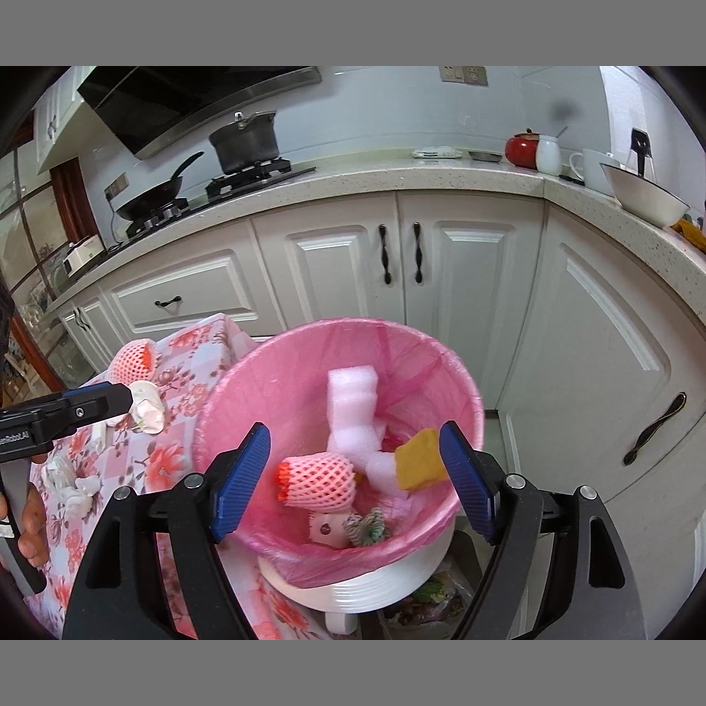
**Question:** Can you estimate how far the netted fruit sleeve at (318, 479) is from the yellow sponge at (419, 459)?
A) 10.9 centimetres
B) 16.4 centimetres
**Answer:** A

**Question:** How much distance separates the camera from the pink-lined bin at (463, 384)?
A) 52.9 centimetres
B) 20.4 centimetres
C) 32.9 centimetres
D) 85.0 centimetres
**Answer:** B

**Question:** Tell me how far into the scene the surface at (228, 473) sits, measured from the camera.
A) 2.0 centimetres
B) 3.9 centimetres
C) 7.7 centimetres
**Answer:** C

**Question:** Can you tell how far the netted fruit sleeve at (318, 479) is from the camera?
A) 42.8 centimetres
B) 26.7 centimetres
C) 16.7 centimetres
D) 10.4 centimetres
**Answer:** B

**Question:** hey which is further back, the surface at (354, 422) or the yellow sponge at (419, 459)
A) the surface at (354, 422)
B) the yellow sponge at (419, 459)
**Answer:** A

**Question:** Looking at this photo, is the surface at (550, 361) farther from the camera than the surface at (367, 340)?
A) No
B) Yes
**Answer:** B

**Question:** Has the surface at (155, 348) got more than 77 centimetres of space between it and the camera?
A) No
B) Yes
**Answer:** A

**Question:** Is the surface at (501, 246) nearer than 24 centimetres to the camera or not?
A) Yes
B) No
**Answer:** B

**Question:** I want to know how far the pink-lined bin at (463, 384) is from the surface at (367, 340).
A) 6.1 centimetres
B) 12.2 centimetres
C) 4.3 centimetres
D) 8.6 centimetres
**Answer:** B

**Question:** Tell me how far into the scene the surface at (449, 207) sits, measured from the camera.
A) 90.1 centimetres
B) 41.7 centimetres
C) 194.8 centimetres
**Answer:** B

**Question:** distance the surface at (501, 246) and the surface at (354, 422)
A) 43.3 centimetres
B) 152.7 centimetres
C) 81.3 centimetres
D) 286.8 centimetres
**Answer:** A

